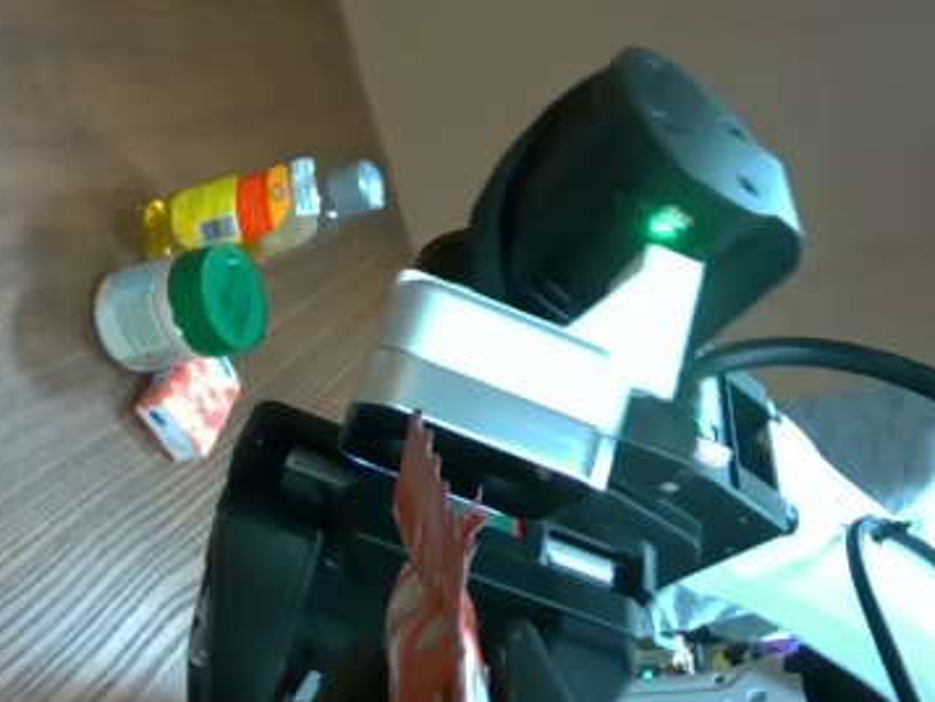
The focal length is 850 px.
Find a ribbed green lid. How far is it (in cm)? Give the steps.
Position in the image: (218, 299)
Opposite edges: (207, 250), (229, 355)
Size in the image = sqrt((229 - 207)^2 + (355 - 250)^2) = 107 px
Physical size: about 6.2 cm
Depth = focal length * physical size / size in the image = 850 * 6.2 / 107 = 49.3 cm
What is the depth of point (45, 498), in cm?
45.1
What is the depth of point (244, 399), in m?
0.63
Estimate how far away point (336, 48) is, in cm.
88.4
